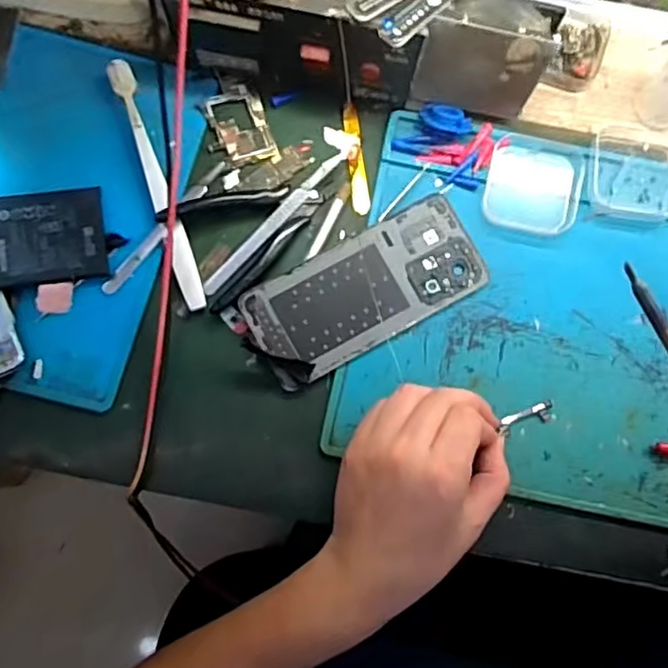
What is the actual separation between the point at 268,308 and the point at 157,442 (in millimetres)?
110

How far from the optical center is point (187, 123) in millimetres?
441

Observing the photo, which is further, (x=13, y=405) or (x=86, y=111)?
(x=86, y=111)

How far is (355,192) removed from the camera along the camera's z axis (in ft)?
1.436

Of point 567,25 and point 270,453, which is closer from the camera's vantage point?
point 270,453

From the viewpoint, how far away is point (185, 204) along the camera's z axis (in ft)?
1.394

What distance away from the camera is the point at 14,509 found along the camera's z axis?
104.9 centimetres

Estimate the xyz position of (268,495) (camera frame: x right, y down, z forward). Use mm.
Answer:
(-41, 100, 389)

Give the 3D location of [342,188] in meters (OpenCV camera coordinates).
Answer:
(0.006, -0.100, 0.434)

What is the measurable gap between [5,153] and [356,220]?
24.3cm

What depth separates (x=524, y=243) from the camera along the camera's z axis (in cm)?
42.6

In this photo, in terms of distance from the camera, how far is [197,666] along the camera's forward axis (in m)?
0.374

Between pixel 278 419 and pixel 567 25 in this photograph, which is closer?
pixel 278 419

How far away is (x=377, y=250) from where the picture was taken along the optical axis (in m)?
0.419

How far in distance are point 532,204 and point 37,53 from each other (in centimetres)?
36.5

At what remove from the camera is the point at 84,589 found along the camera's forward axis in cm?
112.4

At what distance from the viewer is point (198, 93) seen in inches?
17.54

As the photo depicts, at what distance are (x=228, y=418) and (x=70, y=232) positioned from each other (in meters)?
0.161

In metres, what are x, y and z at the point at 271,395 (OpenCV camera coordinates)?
(-0.040, 0.039, 0.403)

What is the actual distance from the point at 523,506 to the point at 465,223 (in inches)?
7.42

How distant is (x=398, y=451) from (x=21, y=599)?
0.995m
